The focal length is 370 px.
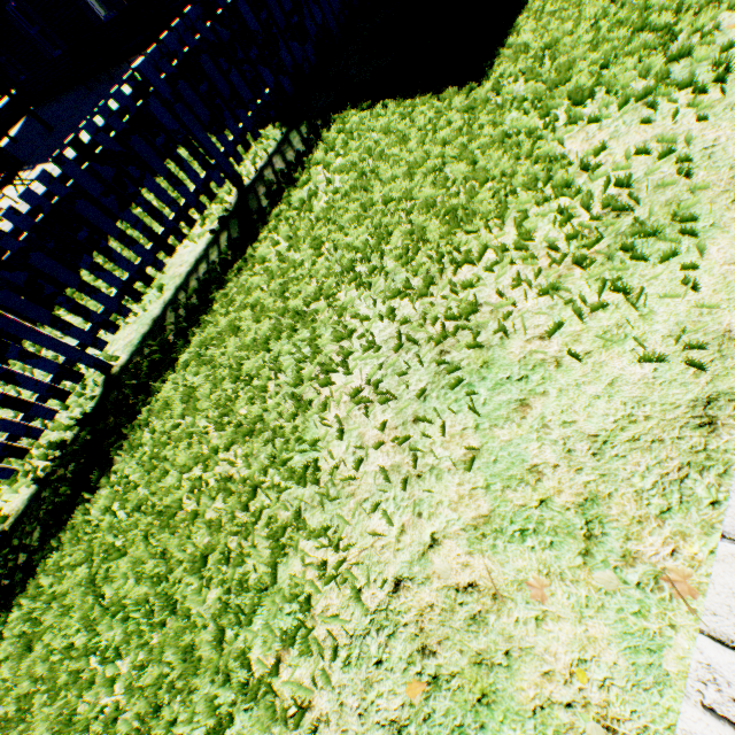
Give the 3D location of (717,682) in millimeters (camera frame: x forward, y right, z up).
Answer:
(1221, 1162, -1047)

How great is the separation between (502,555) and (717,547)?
775 millimetres

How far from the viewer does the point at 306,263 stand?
130 inches

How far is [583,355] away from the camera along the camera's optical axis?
192 cm

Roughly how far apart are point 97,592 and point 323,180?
3.93 metres

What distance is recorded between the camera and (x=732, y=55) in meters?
2.35

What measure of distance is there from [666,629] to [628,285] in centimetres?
152

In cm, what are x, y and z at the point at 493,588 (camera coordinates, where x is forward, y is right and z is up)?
(165, 56, -99)

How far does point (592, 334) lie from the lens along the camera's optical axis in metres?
1.95

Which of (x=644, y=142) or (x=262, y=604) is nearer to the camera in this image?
(x=262, y=604)

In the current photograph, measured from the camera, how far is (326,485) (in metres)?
2.19

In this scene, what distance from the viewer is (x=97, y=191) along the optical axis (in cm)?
344

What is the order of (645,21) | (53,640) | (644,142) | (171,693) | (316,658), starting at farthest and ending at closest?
(645,21)
(53,640)
(644,142)
(171,693)
(316,658)

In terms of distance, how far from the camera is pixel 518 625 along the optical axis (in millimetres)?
1553

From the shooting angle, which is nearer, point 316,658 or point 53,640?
point 316,658

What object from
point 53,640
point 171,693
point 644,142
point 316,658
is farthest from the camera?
point 53,640

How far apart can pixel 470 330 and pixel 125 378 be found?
11.3 ft

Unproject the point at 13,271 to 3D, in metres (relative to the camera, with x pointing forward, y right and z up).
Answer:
(3.13, -3.02, 0.82)

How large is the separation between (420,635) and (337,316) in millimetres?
2006

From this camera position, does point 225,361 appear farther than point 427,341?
Yes

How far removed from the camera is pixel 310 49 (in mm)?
4832

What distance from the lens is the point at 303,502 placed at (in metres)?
2.24

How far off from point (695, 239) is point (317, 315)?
7.76ft
